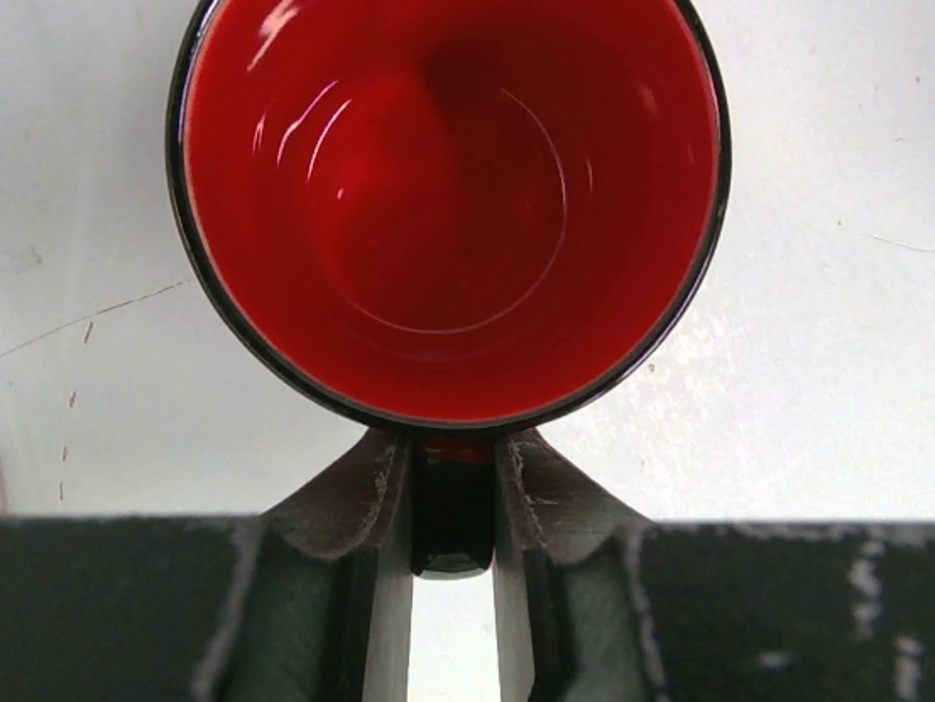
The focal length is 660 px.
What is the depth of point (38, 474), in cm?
18.0
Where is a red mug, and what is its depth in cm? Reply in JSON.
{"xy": [450, 131], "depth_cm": 15.7}
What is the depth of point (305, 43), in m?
0.12
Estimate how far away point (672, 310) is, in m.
0.11
